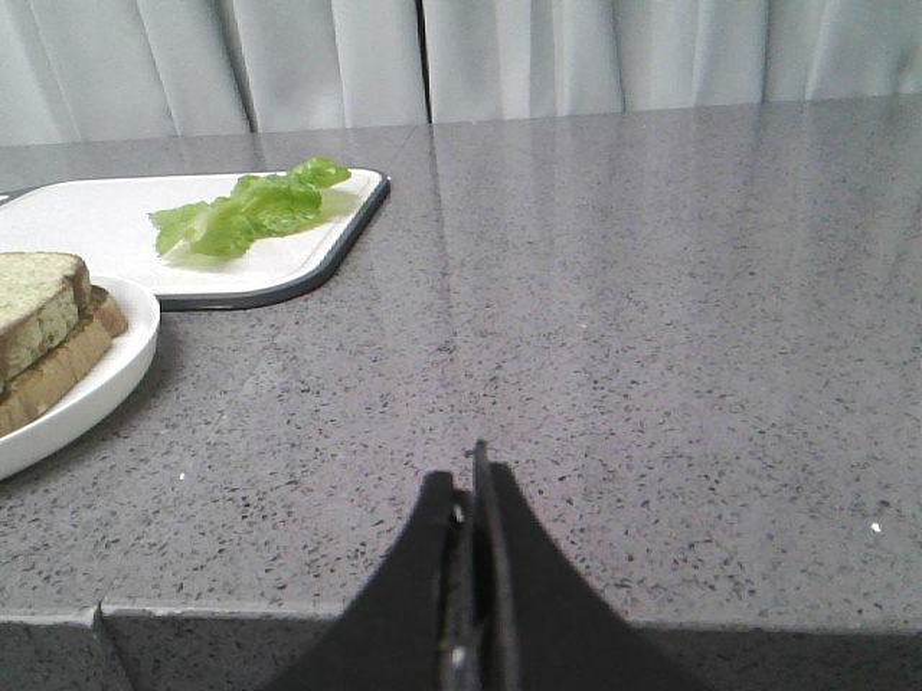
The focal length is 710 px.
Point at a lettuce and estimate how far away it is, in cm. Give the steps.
Position in the image: (267, 205)
Opposite edges: (158, 249), (349, 173)
Apparent size = √((349 − 158)² + (249 − 173)²) = 206 px
True size ≈ 13.5 cm
Depth = focal length × true size / apparent size = 710 × 13.5 / 206 = 46.5 cm
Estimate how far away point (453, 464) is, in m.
0.251
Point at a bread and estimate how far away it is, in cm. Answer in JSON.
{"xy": [62, 363], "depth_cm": 30.5}
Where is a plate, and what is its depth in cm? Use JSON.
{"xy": [97, 395], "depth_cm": 27.5}
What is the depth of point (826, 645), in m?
0.183
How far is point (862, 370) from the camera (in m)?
0.283
